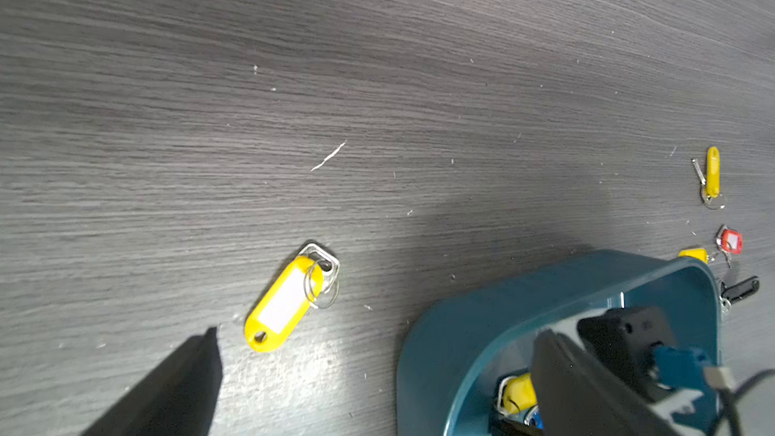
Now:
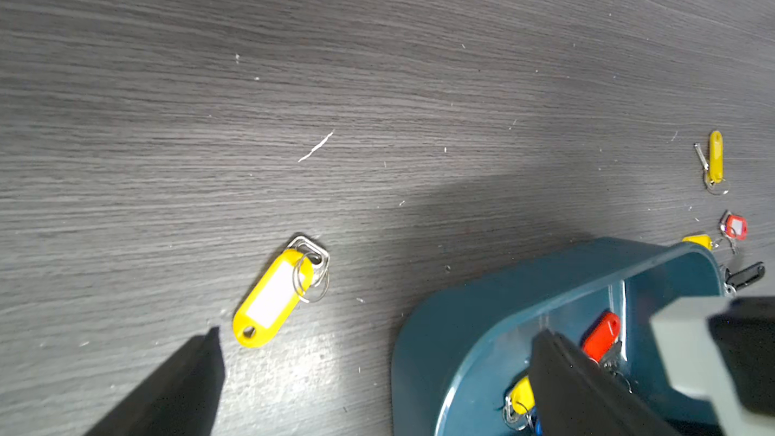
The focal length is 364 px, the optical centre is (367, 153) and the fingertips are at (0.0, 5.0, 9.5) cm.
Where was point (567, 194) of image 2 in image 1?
[569, 206]
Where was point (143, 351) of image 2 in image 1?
[158, 354]
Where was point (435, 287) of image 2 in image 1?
[440, 295]
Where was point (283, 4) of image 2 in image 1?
[300, 17]
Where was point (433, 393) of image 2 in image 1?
[440, 399]
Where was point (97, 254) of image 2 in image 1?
[116, 258]
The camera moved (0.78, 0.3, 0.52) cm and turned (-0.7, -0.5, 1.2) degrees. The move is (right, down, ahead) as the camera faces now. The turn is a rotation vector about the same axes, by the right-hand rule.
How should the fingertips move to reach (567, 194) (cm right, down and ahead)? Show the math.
Match in image 1: (569, 206)
Lens distortion: small
With the camera's turn undone = (569, 206) rotated by (0.7, 0.5, -1.2) degrees = (574, 197)
Parallax in x = 574 - 567 = 7 px, too small to triangulate
Estimated depth ≈ 27.9 cm
Right of the camera = (x - centre x) · depth / focal length = (567 - 367) · 27.9 / 364 = 15.3 cm
Down from the camera = (y - centre y) · depth / focal length = (194 - 153) · 27.9 / 364 = 3.1 cm
Offset = (right, down, depth) - fingertips = (15.3, 3.1, 27.9) - (0.0, 5.0, 9.5) = (15.3, -1.9, 18.4) cm
Between the fingers? no
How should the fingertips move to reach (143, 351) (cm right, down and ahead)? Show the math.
Match in image 1: (158, 354)
Lens distortion: small
With the camera's turn undone = (158, 354) rotated by (0.7, 0.5, -1.2) degrees = (168, 352)
Parallax in x = 168 - 143 = 25 px
Pixels from centre = 168 - 367 = -199 px
Depth = (focal length · move right - pixels from centre · move ahead) / parallax = (364 · 0.78 - (-199) · 0.52) / 25 = (283.92 - (-103.48)) / 25 = 387.4 / 25 = 15.5 cm
Right of the camera ≈ -9.6 cm
Down from the camera ≈ 7.9 cm
Offset = (right, down, depth) - fingertips = (-9.6, 7.9, 15.5) - (0.0, 5.0, 9.5) = (-9.6, 2.9, 6.0) cm
Between the fingers? no
